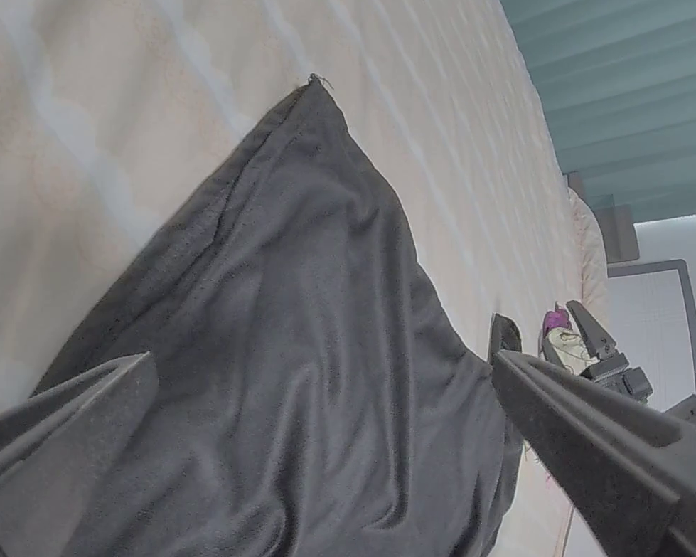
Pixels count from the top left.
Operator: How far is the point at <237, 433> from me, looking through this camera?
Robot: 17.0 cm
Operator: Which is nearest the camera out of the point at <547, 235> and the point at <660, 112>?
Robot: The point at <547, 235>
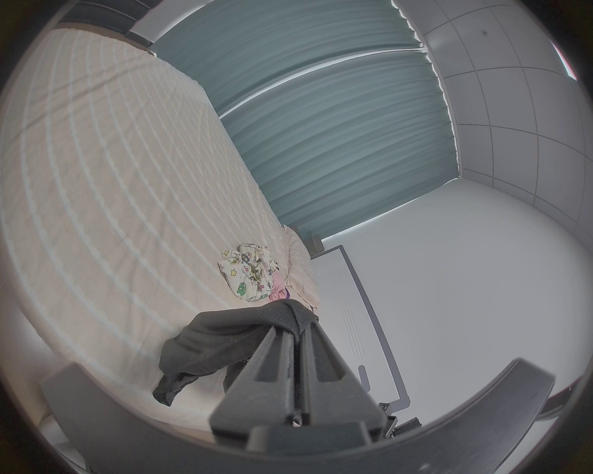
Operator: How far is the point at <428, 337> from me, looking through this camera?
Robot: 64.5 cm
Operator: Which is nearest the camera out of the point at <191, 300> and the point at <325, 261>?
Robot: The point at <191, 300>
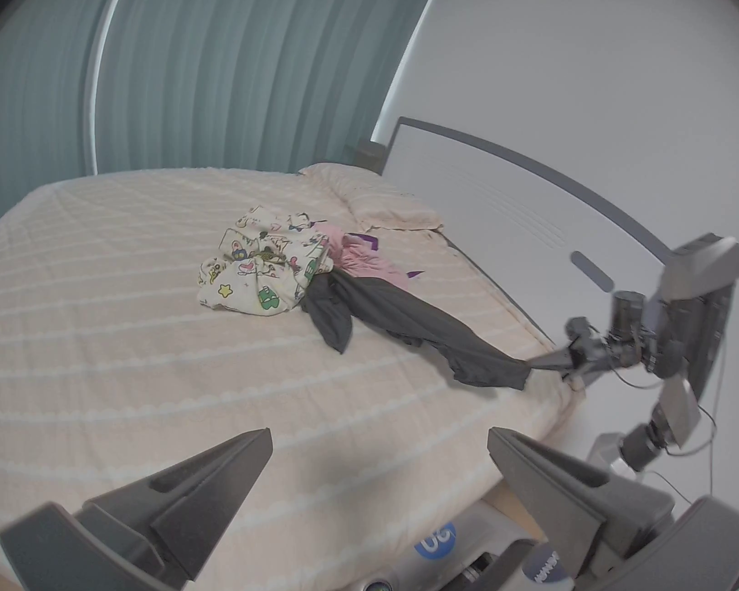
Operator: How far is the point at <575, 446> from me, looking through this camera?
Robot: 49.2 cm
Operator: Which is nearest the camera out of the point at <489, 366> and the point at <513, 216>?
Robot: The point at <489, 366>
